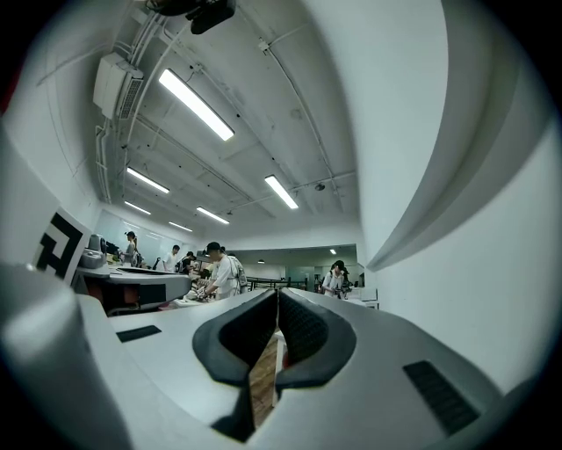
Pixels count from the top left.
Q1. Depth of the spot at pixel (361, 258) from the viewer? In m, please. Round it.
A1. Roughly 2.99 meters

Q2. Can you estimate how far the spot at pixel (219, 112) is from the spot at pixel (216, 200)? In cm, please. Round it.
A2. Roughly 327 centimeters

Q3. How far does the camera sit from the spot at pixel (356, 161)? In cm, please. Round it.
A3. Roughly 172 centimeters

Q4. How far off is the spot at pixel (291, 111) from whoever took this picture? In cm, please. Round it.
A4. Roughly 156 centimeters

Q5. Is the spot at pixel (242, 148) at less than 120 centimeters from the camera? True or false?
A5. False

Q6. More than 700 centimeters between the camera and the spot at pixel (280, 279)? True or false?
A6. False

